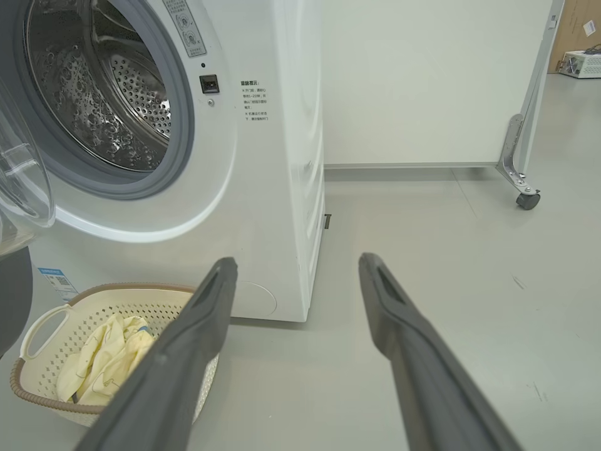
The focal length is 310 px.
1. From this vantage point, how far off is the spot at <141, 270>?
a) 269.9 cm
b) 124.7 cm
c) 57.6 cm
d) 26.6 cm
c)
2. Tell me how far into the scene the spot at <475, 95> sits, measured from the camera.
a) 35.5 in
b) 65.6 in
a)
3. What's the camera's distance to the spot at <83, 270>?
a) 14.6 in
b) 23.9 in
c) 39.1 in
b)
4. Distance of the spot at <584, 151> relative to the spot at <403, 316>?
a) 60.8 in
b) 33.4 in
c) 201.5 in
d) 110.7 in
a)
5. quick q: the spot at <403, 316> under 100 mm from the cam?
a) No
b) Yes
b)
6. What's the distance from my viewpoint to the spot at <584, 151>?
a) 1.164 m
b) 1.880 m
a)
